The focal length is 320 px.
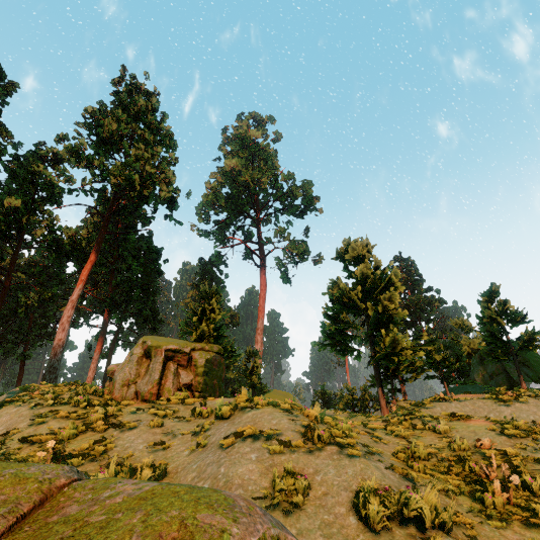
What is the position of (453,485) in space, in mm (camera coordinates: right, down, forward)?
(3796, 4462, 6581)

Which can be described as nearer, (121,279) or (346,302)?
(346,302)

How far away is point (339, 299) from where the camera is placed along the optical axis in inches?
735

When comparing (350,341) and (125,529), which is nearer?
(125,529)

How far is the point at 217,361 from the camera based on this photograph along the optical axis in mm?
13931

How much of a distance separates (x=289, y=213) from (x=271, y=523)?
5436 centimetres

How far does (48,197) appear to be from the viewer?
1349 inches

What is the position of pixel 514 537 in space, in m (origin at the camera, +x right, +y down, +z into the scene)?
(3.98, 4.36, 5.16)

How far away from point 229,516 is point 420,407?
1350cm

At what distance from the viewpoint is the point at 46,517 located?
88.4 inches

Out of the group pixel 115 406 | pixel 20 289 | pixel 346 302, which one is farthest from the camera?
pixel 20 289

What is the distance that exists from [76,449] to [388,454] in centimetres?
791

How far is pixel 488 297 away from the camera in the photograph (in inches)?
764

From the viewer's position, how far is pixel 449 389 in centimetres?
2155

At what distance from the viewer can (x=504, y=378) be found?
2417 centimetres

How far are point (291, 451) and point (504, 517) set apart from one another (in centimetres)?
382

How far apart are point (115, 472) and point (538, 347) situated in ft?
63.4

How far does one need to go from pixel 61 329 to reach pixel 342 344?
19292mm

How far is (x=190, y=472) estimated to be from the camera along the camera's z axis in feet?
21.2

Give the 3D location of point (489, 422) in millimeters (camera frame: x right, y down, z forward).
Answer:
(7428, 5137, 10770)

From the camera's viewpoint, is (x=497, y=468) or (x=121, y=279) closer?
(x=497, y=468)

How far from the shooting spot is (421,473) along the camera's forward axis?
7.08 meters

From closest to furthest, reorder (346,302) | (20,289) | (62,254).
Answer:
(346,302), (62,254), (20,289)
